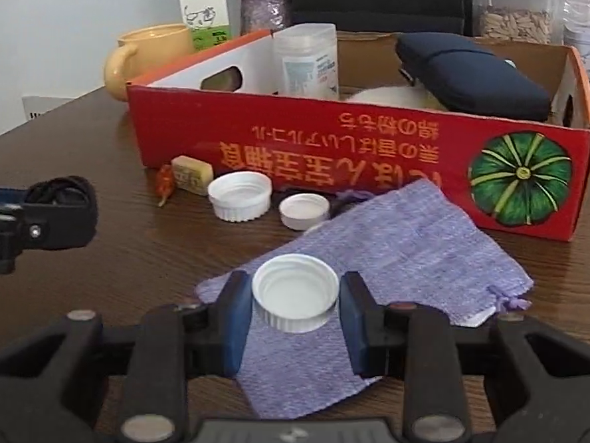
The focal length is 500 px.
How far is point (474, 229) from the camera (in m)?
0.246
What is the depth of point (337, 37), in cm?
50.9
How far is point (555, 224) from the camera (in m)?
0.256
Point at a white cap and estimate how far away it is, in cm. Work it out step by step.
Position in the image: (295, 288)
Opposite edges: (295, 253), (295, 332)
Span in pixels = 332 - 253 = 79 px
Actual span ≈ 2.5 cm
Distance = focal length · actual span / span in pixels = 500 · 2.5 / 79 = 15.8 cm
